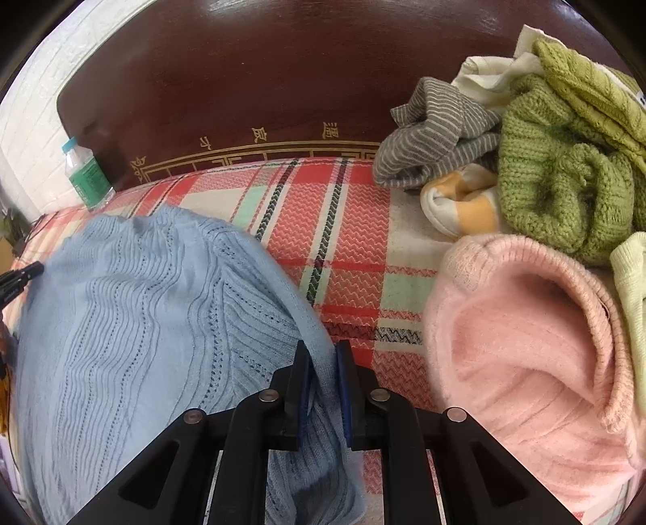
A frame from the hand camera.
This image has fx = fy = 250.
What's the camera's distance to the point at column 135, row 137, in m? 0.223
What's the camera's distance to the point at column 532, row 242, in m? 0.080
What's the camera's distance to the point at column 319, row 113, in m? 0.195
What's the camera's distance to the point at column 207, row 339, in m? 0.135
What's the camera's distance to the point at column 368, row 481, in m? 0.092
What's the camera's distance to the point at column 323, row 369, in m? 0.106
